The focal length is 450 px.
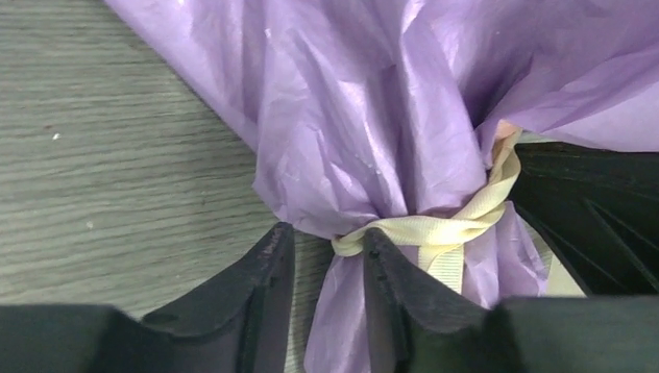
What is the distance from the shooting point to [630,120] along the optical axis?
10.5 centimetres

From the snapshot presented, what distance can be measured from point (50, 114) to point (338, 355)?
0.129 metres

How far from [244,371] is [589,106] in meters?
0.100

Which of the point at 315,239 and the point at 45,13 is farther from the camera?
the point at 315,239

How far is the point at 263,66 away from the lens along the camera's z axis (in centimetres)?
13.6

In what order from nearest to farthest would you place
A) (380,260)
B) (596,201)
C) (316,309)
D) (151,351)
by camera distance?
(151,351)
(380,260)
(596,201)
(316,309)

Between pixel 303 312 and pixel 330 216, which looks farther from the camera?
pixel 303 312

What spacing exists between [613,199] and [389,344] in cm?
8.9

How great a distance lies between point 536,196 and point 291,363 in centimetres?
11.9

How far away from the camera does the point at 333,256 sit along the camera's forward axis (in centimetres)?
18.7

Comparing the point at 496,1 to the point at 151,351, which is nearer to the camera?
the point at 151,351

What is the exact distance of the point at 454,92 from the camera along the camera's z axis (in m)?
0.128

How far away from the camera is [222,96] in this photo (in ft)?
0.472

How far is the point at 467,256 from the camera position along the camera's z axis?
14.9 centimetres

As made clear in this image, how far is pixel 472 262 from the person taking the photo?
0.492 feet

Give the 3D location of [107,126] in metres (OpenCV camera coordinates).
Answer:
(-0.071, -0.019, 0.145)

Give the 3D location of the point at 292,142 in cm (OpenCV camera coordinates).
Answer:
(-1.1, -1.3, 13.6)

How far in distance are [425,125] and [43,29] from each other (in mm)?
116

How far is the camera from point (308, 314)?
189mm

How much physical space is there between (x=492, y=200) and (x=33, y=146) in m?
0.142

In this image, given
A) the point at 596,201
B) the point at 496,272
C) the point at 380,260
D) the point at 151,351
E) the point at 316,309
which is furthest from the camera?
the point at 316,309

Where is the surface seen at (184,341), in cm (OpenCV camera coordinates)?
(-1.4, 1.5, 4.5)

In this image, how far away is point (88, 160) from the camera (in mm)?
145
